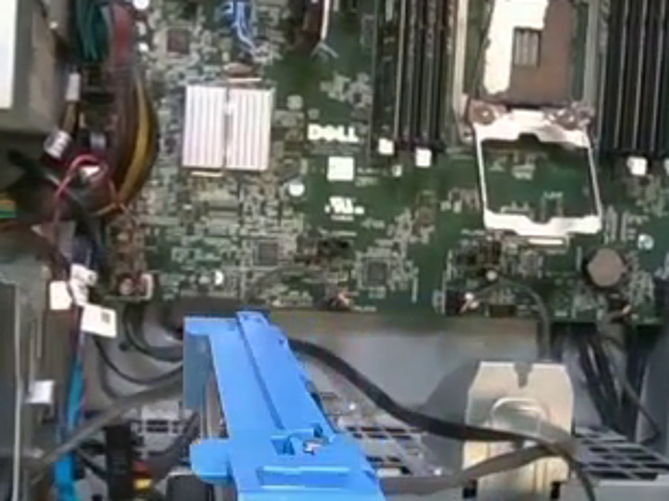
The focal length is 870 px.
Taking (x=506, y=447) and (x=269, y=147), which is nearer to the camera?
(x=506, y=447)

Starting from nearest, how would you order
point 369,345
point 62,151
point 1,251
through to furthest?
1. point 1,251
2. point 62,151
3. point 369,345

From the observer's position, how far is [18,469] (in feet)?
1.023

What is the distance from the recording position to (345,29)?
458mm

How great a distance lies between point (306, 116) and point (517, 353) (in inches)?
7.03

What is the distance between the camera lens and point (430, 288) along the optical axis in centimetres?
47.7

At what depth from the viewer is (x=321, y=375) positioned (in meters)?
0.479

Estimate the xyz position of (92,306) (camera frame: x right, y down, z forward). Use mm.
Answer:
(-112, 26, 391)

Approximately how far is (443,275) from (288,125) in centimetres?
11.6

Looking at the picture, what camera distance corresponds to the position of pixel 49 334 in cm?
37.1

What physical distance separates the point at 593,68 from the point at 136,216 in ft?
0.840

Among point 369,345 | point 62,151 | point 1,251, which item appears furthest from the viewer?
point 369,345

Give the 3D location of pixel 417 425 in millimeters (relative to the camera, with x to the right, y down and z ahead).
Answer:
(38, 84, 425)

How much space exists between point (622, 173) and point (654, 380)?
0.121 m

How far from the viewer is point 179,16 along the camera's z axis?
0.438 m

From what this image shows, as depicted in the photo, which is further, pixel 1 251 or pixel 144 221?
pixel 144 221

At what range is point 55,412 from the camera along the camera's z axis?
1.181ft

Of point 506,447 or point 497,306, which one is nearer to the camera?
point 506,447

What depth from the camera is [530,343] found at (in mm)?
504

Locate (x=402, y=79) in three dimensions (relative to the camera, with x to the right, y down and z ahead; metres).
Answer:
(0.034, -0.090, 0.463)

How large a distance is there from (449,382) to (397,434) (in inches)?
1.85

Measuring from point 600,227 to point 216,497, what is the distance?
40.1 cm

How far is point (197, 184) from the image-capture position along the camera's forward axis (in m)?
0.446
